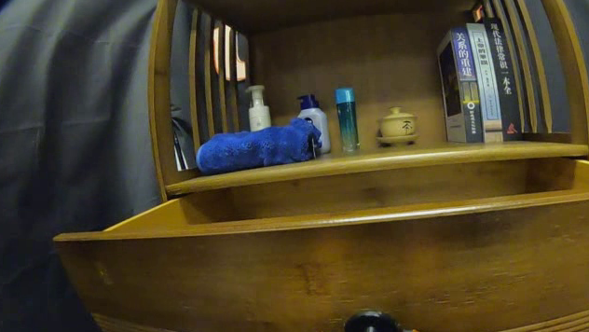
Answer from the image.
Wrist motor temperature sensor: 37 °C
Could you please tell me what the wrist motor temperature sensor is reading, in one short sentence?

The wrist motor temperature sensor reads 37 °C.

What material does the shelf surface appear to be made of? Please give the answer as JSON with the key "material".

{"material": "wood"}

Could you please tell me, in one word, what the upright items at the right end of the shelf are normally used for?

Reading

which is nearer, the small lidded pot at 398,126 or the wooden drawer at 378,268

the wooden drawer

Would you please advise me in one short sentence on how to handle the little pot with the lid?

Lift it gently and keep it upright so that the lid doesn't fall off.

